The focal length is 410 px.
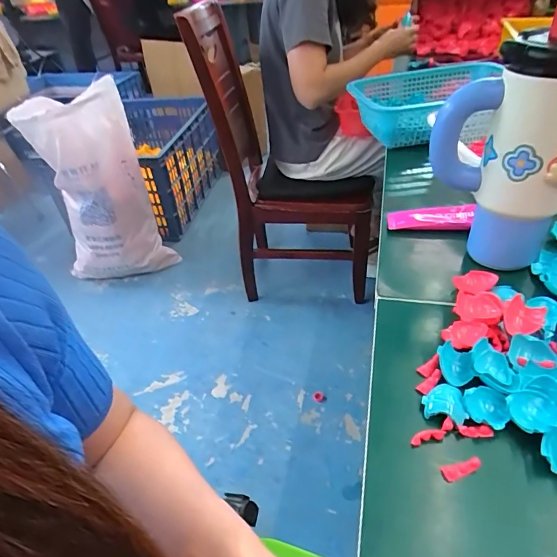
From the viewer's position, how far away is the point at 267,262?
1718mm

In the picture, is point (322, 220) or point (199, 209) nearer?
point (322, 220)

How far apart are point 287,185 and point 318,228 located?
0.577 m

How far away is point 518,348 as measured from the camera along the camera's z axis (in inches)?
15.88

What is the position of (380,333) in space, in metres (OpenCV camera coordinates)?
(0.137, 0.074, 0.546)

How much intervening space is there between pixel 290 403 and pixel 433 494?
0.969 m

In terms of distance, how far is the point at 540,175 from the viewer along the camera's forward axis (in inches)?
16.56

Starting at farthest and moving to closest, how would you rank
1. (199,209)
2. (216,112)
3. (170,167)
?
(199,209) > (170,167) > (216,112)

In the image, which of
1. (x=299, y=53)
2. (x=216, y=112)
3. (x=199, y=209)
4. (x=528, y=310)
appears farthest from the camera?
(x=199, y=209)

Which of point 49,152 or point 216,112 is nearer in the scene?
point 216,112

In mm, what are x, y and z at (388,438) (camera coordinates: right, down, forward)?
(98, 142, 356)

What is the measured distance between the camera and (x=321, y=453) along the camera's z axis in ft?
3.666

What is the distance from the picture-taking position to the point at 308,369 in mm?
1365

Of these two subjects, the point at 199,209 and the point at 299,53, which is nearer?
the point at 299,53

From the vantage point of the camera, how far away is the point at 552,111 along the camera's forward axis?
0.402 meters

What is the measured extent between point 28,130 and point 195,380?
102.8 cm

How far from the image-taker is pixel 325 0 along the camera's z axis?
938mm

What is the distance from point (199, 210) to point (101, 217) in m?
0.804

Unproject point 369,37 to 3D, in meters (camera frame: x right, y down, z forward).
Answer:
(0.339, -0.893, 1.534)

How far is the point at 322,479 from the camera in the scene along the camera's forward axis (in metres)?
1.045

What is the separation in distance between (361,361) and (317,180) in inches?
24.79

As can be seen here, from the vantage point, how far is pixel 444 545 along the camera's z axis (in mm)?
283

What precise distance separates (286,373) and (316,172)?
670 millimetres
